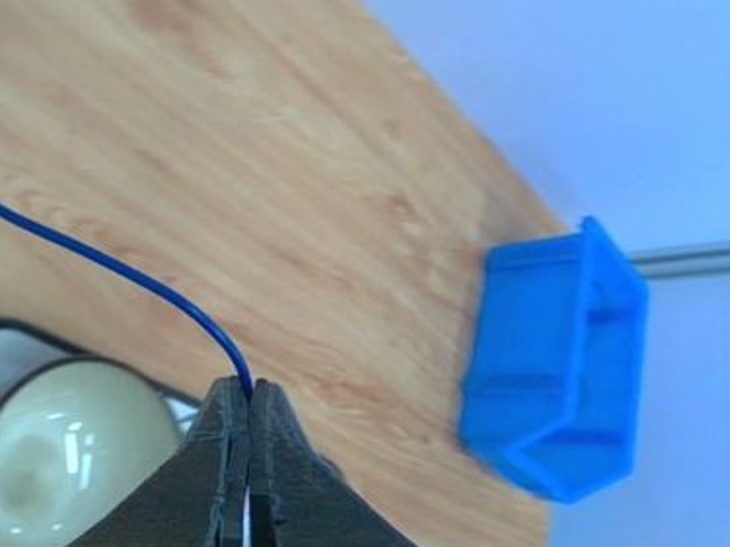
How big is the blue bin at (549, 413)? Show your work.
Real span ≈ 25.3 cm
Opposite edges: (541, 495), (566, 236)
Apparent span = √((566 − 541)² + (495 − 236)²) = 260 px
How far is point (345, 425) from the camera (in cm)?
67.9
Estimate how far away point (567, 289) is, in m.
0.783
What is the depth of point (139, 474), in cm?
46.3
